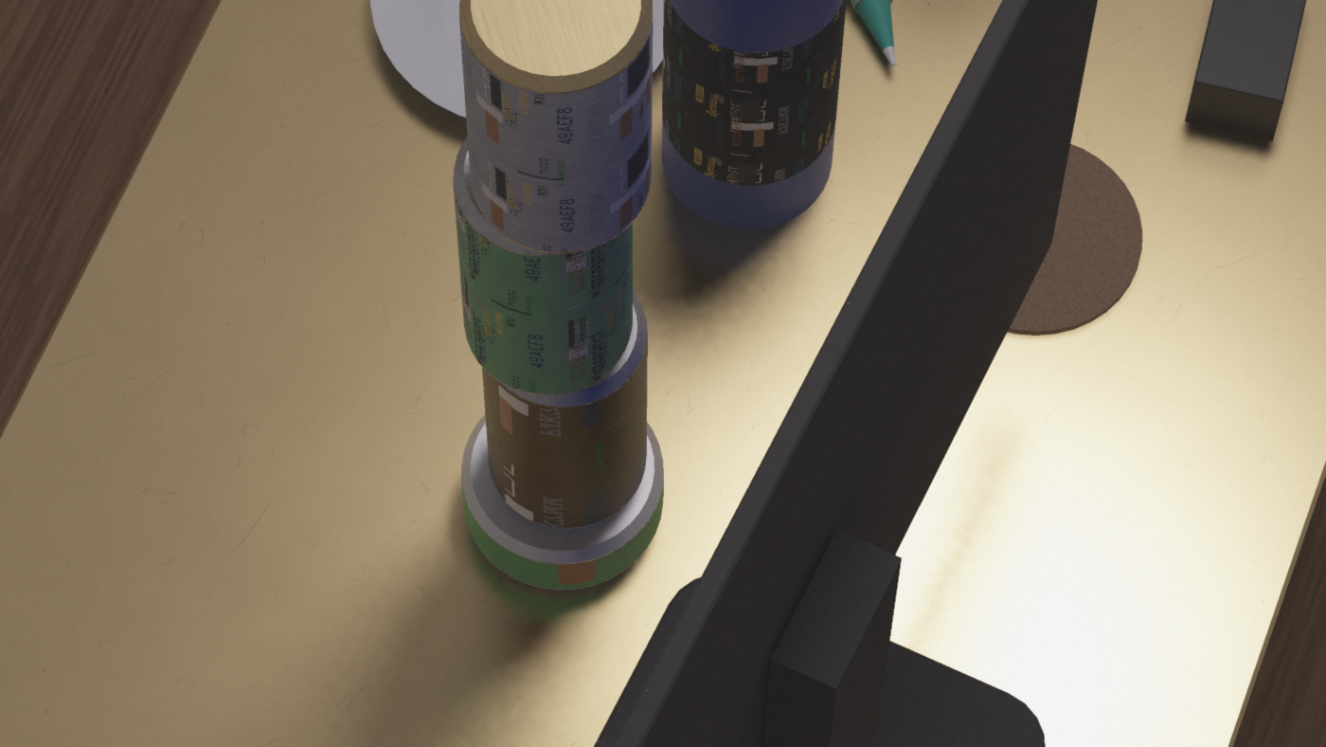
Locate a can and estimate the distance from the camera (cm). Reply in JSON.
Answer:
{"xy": [558, 117], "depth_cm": 142.1}

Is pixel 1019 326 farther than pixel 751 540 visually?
Yes

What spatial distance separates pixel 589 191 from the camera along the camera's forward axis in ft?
4.826

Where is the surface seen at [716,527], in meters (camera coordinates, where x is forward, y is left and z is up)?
(1.770, -0.023, -0.065)

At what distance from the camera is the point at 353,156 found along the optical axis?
1.851m

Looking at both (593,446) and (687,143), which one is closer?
(593,446)

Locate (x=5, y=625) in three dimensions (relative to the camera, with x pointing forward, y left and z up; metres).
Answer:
(1.748, 0.276, -0.105)

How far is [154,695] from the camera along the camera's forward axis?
1734mm

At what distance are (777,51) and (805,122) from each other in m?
0.070

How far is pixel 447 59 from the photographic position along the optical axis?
6.116ft

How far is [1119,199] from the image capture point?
1.839m

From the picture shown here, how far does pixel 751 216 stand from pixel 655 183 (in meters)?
0.050

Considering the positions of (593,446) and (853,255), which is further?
(853,255)

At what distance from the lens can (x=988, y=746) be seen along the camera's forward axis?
1716 millimetres

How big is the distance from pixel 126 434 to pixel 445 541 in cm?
14.7

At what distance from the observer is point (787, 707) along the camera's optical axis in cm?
147.0

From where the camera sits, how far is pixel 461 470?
1747 millimetres

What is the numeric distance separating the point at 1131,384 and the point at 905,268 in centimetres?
44.3
